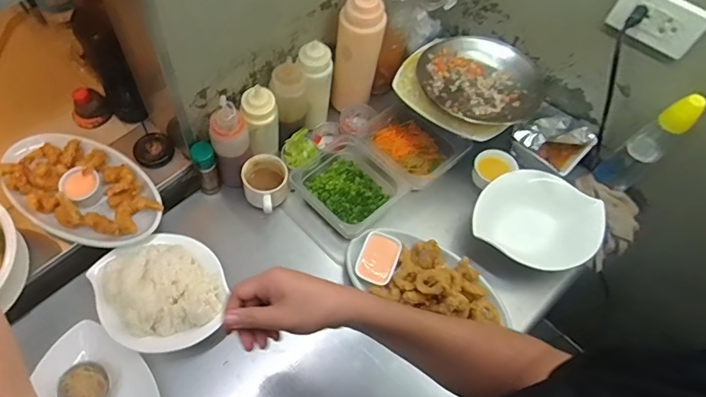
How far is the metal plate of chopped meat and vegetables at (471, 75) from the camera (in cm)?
83.9
